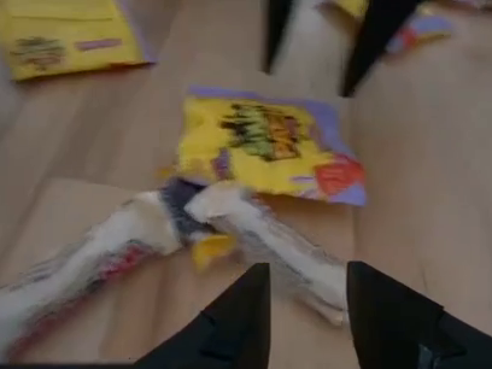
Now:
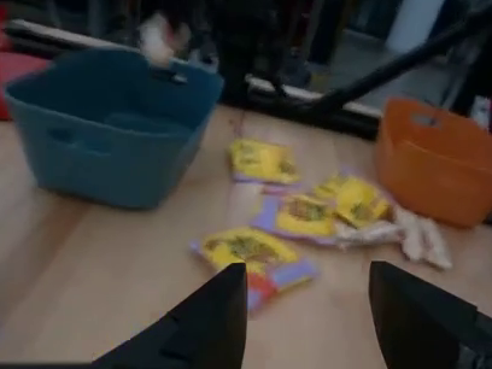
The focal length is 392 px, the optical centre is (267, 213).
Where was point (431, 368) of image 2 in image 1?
on the gripper
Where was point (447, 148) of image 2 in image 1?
out of view
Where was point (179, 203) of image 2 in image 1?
out of view
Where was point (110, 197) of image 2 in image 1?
out of view
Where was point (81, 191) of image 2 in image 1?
out of view
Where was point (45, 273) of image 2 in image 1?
[181, 10]
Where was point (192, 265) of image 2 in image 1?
[322, 13]
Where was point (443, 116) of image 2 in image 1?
out of view
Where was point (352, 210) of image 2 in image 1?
out of view
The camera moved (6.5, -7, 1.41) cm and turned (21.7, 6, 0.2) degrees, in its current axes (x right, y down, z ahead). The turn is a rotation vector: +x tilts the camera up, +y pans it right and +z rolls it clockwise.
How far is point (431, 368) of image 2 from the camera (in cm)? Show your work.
Match in image 1: it moves with the camera, so can't triangulate
Estimated depth ≈ 7.2 cm
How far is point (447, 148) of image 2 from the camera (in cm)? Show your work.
Match in image 1: out of view, so can't triangulate
Estimated depth ≈ 57.2 cm
